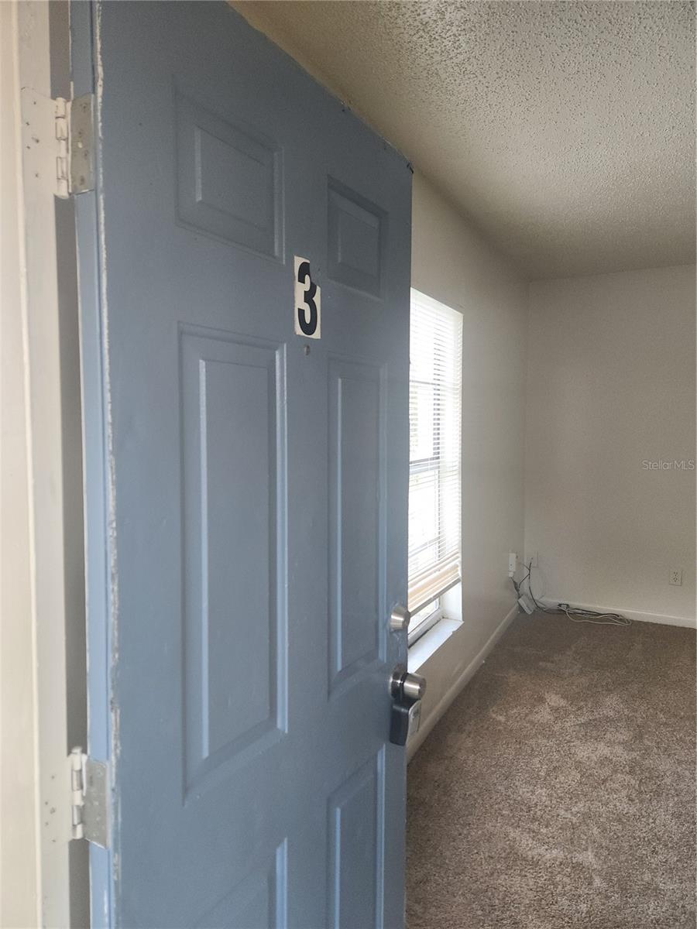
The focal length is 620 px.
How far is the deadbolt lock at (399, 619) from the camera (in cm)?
134.7
